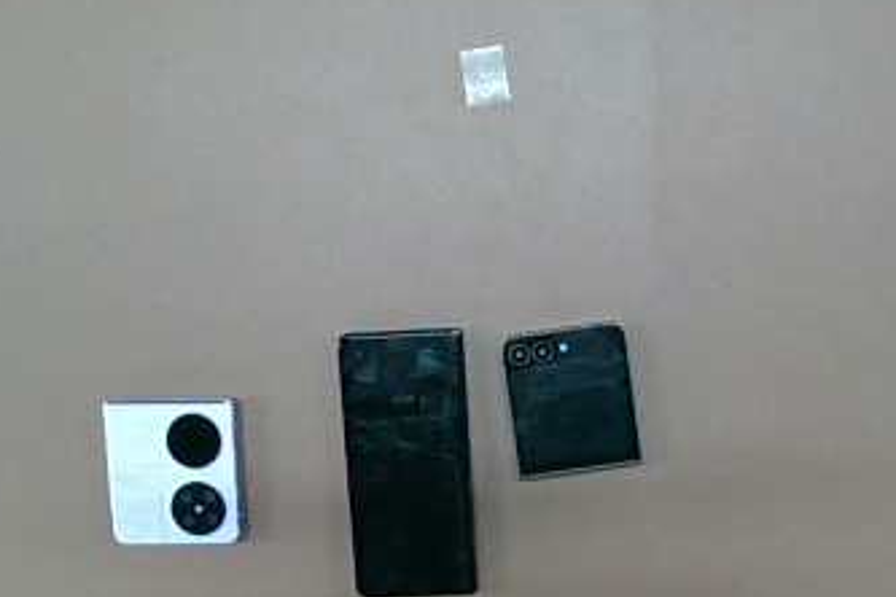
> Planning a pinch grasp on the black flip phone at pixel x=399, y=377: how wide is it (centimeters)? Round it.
approx. 7 centimeters
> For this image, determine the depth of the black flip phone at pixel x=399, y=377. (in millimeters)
approx. 594 millimeters
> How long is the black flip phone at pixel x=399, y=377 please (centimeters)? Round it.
approx. 16 centimeters
